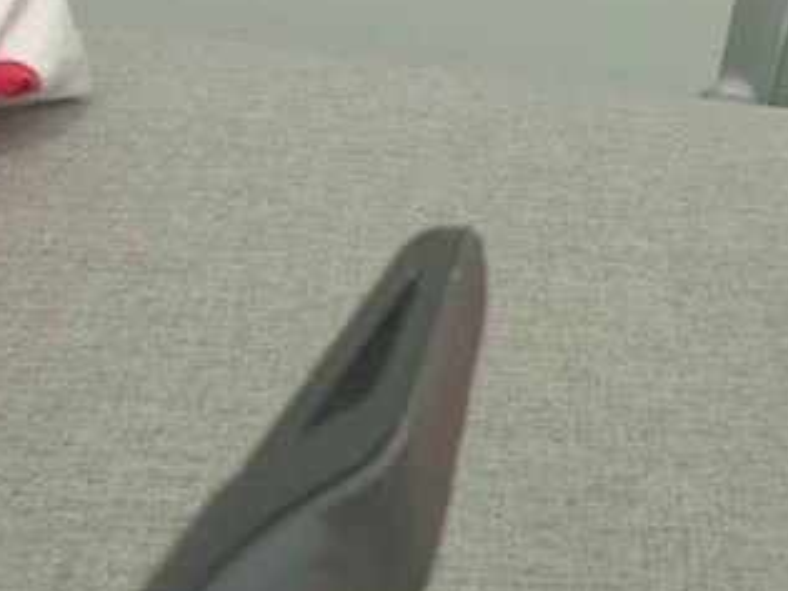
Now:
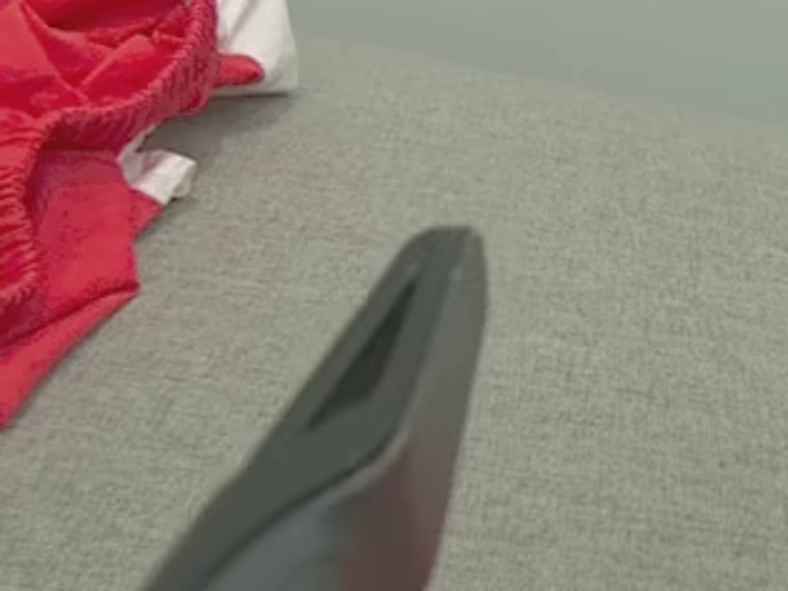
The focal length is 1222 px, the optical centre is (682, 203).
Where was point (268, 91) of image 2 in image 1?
[52, 98]
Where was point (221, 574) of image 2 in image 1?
on the gripper
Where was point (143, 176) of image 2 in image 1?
out of view
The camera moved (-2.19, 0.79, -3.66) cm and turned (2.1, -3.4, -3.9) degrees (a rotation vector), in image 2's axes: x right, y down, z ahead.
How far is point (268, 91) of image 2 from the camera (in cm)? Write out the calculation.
Match in image 1: (52, 98)
Lens distortion: small
Corrected for the turn = (52, 98) rotated by (-2.1, 3.4, 3.9) degrees = (150, 106)
Disparity in x = 150 - 268 = -118 px
Pixels from centre = 150 - 682 = -532 px
Depth = (focal length · move right - pixels from centre · move ahead) / disparity = (1222 · (-2.19) - (-532) · (-3.66)) / (-118) = (-2676.18 - 1947.12) / (-118) = -4623.3 / (-118) = 39.2 cm
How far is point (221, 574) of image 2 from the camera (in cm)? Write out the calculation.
Match in image 1: it moves with the camera, so can't triangulate
Depth ≈ 6.9 cm
